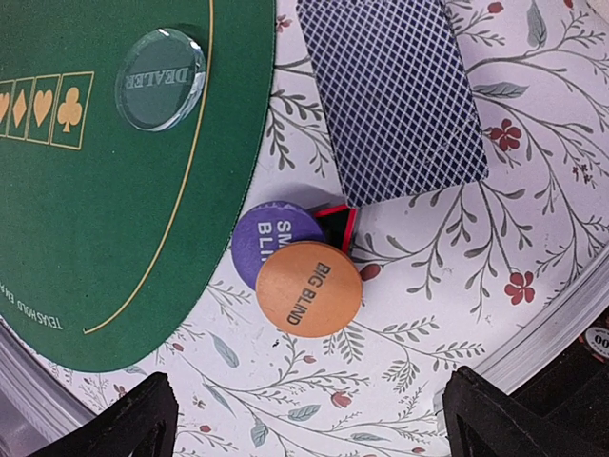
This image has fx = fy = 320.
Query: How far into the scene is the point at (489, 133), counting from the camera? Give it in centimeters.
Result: approximately 13.1 cm
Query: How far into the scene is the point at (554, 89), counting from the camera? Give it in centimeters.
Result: approximately 11.9 cm
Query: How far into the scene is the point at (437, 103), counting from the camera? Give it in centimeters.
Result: approximately 11.6 cm
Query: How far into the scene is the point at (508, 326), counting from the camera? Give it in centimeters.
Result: approximately 14.1 cm
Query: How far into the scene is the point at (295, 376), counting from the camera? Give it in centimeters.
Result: approximately 17.2 cm
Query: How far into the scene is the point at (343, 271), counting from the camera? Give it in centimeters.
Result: approximately 13.8 cm
